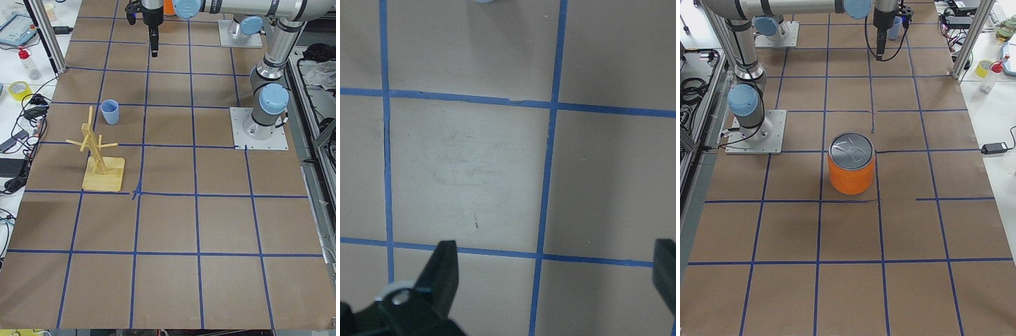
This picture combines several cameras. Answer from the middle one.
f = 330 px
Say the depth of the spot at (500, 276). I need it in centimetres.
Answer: 53.5 centimetres
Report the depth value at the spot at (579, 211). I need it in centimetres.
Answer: 49.5 centimetres
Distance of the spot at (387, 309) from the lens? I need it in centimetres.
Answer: 9.6 centimetres
